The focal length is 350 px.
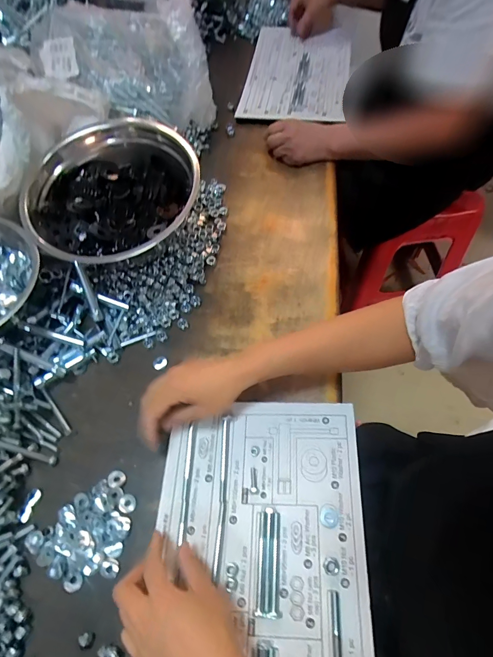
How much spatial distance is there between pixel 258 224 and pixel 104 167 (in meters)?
0.263

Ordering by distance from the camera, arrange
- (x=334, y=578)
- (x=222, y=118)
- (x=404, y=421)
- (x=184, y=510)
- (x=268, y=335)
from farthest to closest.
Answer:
(x=404, y=421)
(x=222, y=118)
(x=268, y=335)
(x=184, y=510)
(x=334, y=578)

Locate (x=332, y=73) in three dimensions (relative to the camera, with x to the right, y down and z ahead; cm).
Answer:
(20.6, -59.9, 88.1)

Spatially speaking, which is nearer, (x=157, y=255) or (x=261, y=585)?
(x=261, y=585)

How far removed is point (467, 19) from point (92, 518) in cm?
88.3

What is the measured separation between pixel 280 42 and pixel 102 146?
630mm

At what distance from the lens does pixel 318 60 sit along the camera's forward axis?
0.885 meters

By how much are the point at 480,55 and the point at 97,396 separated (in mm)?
868

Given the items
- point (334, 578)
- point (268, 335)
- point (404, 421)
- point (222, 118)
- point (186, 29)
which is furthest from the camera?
point (404, 421)

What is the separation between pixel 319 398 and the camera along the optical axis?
1.526 feet

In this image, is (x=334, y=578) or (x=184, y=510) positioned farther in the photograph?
(x=184, y=510)

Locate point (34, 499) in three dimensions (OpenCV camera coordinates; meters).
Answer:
(-0.261, 0.213, 0.429)

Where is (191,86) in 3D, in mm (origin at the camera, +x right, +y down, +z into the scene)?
(-96, -429, 679)

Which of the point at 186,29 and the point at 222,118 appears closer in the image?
the point at 186,29

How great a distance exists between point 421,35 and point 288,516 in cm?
82.6

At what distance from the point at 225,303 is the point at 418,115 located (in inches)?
31.57

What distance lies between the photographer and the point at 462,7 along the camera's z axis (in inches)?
22.32

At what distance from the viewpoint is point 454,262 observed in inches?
44.84

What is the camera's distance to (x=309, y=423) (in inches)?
17.19

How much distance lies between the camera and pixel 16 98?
1.832 ft

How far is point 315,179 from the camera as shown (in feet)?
2.235

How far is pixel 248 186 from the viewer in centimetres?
71.1

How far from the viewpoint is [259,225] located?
25.66 inches
